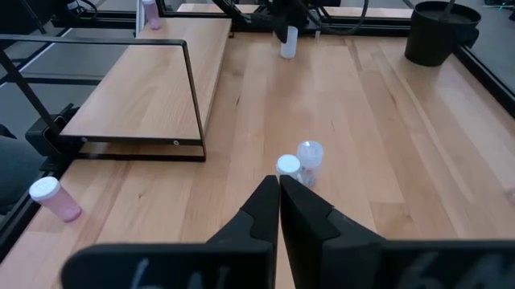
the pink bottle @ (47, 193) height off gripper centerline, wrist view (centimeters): down: 9.1
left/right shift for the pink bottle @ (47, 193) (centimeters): left: 23.7
